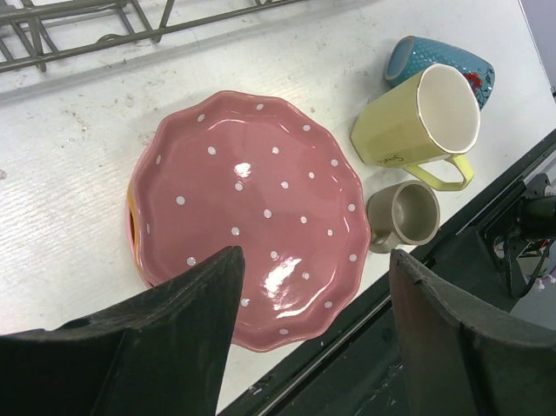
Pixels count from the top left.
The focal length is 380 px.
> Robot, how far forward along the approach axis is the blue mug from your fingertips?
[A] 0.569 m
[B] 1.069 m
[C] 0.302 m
C
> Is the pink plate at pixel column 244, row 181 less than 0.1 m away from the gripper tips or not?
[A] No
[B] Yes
A
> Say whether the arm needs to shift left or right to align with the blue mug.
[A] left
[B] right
B
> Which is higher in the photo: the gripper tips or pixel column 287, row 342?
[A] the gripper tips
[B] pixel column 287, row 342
A
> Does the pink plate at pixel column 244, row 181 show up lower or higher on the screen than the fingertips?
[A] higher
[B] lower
A
